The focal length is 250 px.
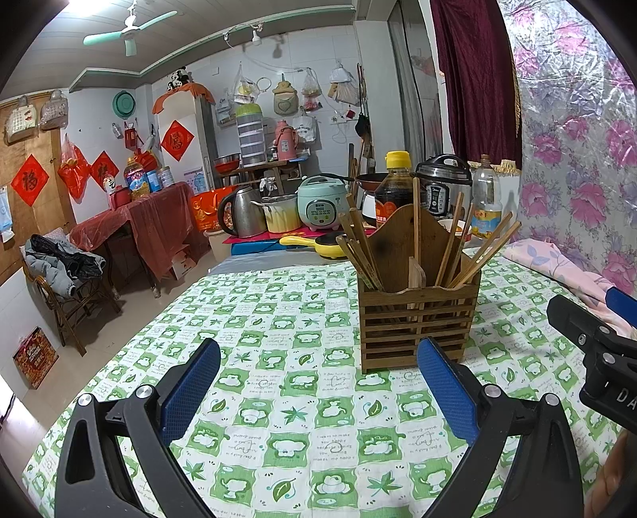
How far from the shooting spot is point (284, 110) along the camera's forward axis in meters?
2.01

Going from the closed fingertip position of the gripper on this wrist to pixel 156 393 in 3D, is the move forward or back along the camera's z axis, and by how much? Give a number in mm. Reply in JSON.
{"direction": "back", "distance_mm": 71}

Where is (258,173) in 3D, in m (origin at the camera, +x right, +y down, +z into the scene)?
(-0.564, -0.908, 2.090)

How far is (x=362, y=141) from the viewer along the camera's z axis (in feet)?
6.92

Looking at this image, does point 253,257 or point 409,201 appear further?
point 253,257

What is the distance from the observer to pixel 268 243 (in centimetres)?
96.3

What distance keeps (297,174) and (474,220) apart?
174.1cm

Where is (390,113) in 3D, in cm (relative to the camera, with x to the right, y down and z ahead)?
(64.4, -144.5, 183.3)

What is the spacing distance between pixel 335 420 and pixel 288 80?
266.4 cm

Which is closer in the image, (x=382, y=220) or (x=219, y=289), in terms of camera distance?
(x=382, y=220)

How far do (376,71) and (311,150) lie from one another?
1053mm

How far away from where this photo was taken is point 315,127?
2103 mm

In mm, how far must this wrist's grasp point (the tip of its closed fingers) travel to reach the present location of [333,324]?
283

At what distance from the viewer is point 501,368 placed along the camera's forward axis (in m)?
0.24

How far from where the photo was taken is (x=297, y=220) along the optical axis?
102.8cm

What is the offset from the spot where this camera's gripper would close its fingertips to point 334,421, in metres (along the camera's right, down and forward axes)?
(0.016, 0.129, 0.101)

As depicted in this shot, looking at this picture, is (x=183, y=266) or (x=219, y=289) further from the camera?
(x=183, y=266)

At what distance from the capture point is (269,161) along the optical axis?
208.7 centimetres

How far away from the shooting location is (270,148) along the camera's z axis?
205.5 cm

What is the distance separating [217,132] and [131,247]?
4.907 feet

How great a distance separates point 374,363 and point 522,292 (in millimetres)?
381

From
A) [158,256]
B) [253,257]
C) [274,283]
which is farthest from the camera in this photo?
[158,256]

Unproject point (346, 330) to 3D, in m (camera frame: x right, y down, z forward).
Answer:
(0.043, 0.095, 0.391)

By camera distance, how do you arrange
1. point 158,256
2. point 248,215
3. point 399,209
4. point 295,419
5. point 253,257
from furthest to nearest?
1. point 158,256
2. point 248,215
3. point 253,257
4. point 399,209
5. point 295,419

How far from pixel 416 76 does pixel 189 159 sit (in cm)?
235.6

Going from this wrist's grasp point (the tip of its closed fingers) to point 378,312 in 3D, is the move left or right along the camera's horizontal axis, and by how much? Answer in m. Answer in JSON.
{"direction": "right", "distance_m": 0.066}

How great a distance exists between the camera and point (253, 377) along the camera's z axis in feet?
1.00
